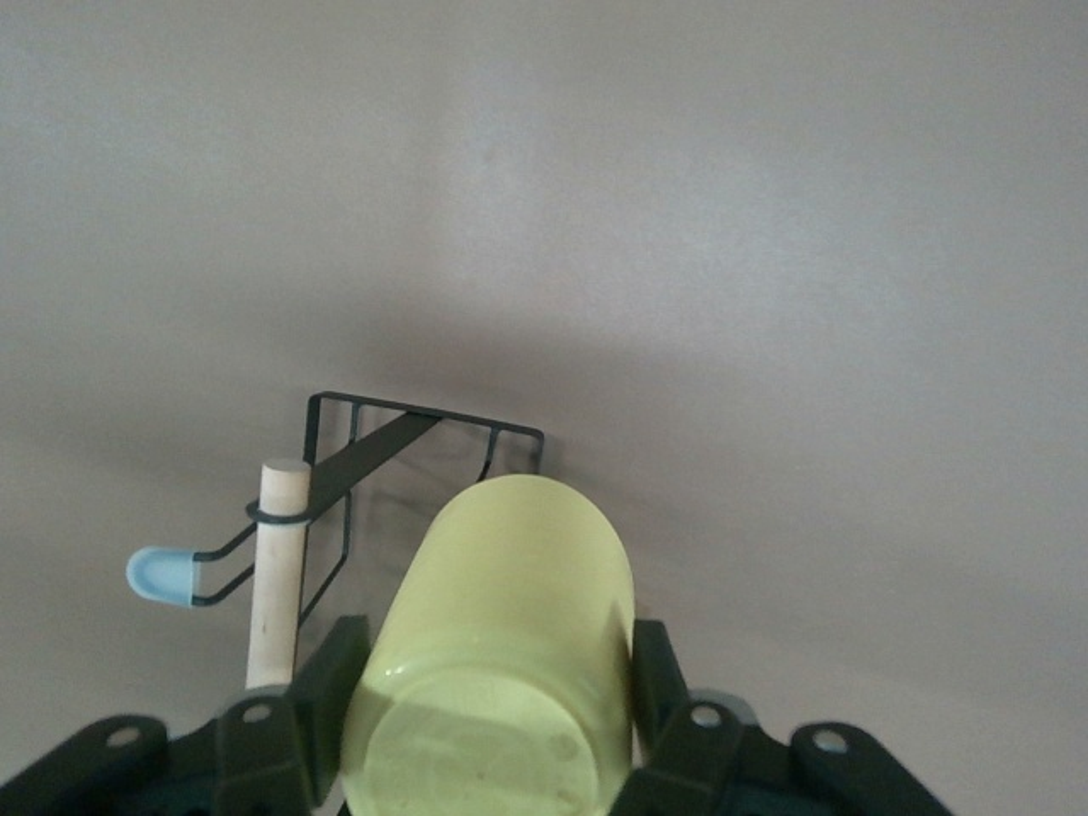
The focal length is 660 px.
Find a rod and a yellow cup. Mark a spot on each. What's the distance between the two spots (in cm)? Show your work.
Rod: at (274, 561), depth ~ 21.8 cm
Yellow cup: at (493, 595), depth ~ 13.3 cm
Offset across the image ~ 8.1 cm
Depth offset = 21.8 - 13.3 = 8.5 cm
Total distance = sqrt(offset across the image**2 + depth offset**2) = sqrt(8.1**2 + 8.5**2) = 11.7 cm
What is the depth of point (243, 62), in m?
0.345
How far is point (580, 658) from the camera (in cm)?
12.6
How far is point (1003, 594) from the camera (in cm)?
35.3
